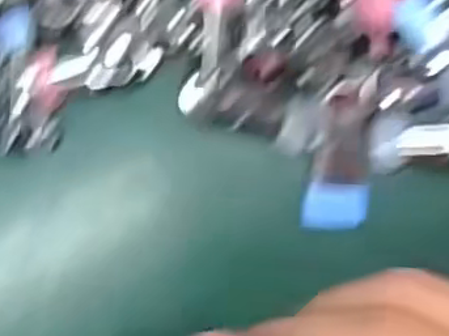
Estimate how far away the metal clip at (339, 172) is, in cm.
32.2
